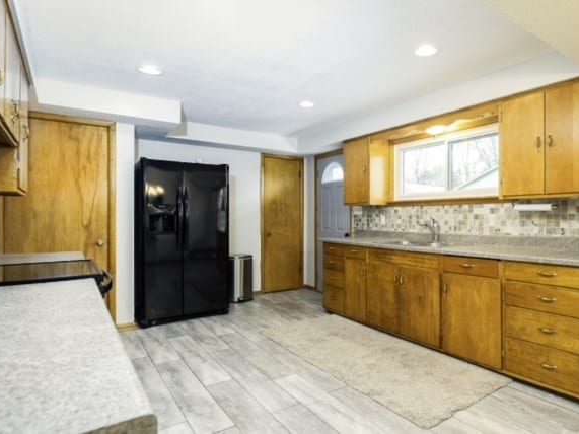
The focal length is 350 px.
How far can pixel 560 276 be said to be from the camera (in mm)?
2154

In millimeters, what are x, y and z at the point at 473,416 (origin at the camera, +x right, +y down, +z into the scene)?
(1057, 1146, 1996)

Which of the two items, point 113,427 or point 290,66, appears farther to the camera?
point 290,66

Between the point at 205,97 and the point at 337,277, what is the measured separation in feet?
7.76

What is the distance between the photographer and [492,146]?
124 inches

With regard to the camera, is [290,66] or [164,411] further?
[290,66]

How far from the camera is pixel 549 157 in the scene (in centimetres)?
246

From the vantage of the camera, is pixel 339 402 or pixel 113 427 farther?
pixel 339 402

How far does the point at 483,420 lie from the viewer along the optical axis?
1.96 m

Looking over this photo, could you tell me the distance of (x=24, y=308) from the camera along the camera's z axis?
3.60ft

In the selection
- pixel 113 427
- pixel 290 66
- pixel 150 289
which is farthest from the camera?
pixel 150 289

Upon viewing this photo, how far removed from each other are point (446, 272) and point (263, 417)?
1789mm

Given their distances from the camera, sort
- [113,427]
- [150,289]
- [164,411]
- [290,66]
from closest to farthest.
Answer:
1. [113,427]
2. [164,411]
3. [290,66]
4. [150,289]

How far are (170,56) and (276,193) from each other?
9.87ft

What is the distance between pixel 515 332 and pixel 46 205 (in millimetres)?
4045

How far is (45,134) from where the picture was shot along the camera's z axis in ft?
10.9

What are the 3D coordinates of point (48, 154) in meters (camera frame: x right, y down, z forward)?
(-2.25, -0.58, 3.33)

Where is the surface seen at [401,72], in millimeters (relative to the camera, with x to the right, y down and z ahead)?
(878, -1136, 2741)

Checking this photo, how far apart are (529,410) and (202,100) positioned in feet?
11.6

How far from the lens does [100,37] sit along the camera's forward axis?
88.7 inches

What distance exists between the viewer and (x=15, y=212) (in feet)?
10.5

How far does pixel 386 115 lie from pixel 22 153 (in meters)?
3.15

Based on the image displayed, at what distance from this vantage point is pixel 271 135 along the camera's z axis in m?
4.90
